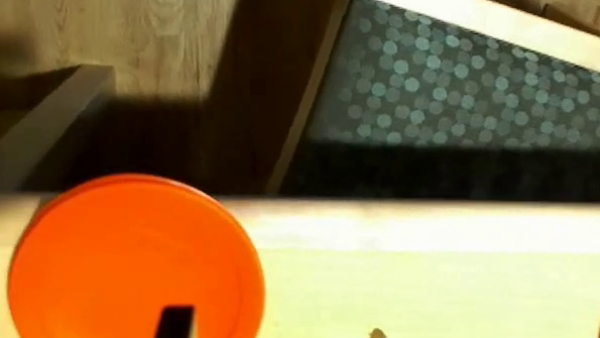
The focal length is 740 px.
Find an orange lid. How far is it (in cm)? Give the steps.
Location: (135, 246)
Edges: (9, 283), (263, 283)
Size in the image = 263 - 9 = 254 px
True size ≈ 15.0 cm
Depth = focal length * true size / size in the image = 740 * 15.0 / 254 = 43.7 cm
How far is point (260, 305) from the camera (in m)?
0.45
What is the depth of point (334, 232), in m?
0.47
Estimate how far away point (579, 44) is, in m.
0.77
